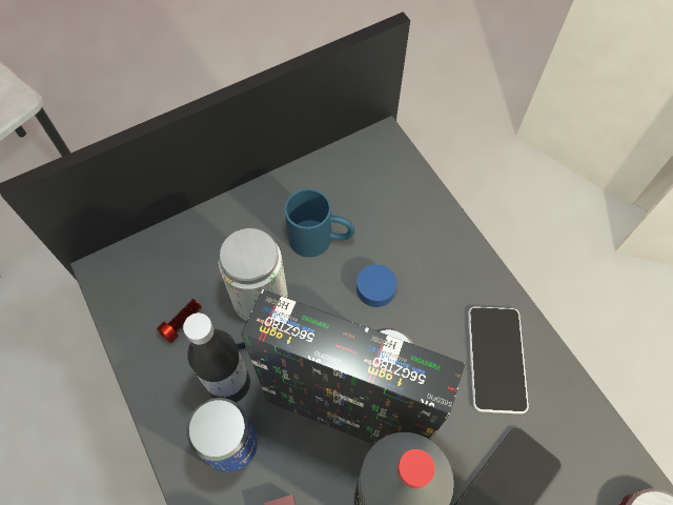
If you stretched a string from the mug seen at (308,215) straight to the jar seen at (250,268), how long would it be in centimetres? Leave out the unit.
Answer: 21.5
Say the depth of the jar seen at (250,268). Measure in centimetres. Leave out the unit.
Answer: 78.6
How far away from the viewer does the box seen at (347,371) sit in centimetres? Leave out the unit.
Answer: 59.6
the depth at the mug seen at (308,215) in centimetres? Leave out the unit.
Answer: 97.5
please estimate depth for the bottle seen at (216,359)
Measure in centimetres. Leave out the unit.
Answer: 72.0
